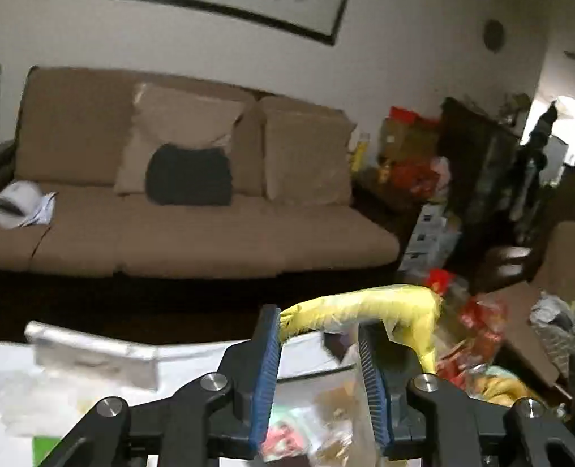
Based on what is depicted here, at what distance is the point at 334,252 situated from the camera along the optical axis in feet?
4.744

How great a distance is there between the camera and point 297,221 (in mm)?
1580

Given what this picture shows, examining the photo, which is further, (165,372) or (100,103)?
(100,103)

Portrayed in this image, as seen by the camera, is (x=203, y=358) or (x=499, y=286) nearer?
(x=203, y=358)

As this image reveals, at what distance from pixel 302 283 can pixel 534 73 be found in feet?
11.463

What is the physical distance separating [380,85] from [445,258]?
1.305 meters

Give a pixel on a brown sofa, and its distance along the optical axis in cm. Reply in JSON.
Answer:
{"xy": [185, 237], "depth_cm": 121.8}

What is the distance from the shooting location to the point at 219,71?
1659mm

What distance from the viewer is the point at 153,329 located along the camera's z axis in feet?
3.861

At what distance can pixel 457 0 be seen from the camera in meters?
2.000

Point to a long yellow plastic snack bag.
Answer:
(367, 309)

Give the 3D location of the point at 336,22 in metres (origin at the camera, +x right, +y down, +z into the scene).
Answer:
(0.265, -1.245, 1.778)

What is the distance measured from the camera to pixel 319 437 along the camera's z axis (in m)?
0.605

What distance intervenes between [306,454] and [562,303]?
1.417 m

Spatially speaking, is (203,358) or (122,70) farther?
(122,70)

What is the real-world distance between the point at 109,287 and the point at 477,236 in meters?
2.715

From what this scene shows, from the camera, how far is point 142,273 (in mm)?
1095

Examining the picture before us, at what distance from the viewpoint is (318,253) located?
4.626 feet

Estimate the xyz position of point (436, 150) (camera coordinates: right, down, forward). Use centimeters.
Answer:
(108.0, -61.4, 234.6)
